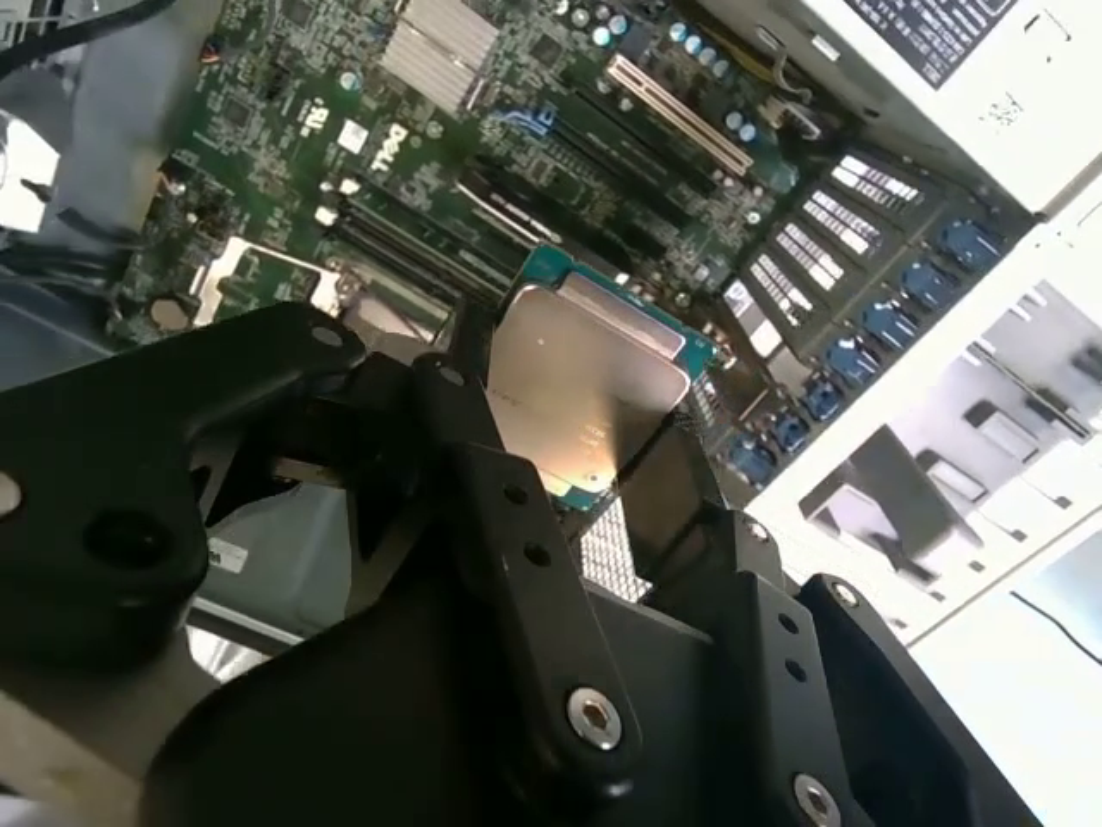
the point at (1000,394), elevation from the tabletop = 0.0 in
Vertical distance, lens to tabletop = 15.0 in
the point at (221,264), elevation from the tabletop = 1.8 in
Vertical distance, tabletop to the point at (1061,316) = 0.0 in
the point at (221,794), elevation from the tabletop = 13.9 in
